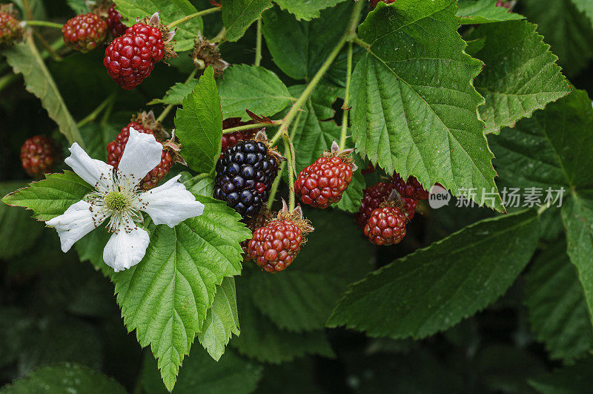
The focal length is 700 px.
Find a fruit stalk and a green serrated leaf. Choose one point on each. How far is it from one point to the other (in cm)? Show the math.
Fruit stalk: pixel (346, 99), depth: about 19.5 cm
Green serrated leaf: pixel (441, 280), depth: about 22.9 cm
Gap in the image plane: about 6.4 cm
Depth gap = 22.9 - 19.5 = 3.4 cm
Straight-line distance = sqrt(gap in the image plane^2 + depth gap^2) = sqrt(6.4^2 + 3.4^2) = 7.2 cm
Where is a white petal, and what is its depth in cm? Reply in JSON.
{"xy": [170, 203], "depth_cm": 17.5}
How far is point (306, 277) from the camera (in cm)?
26.3
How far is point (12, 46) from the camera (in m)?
0.225
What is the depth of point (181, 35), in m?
0.197
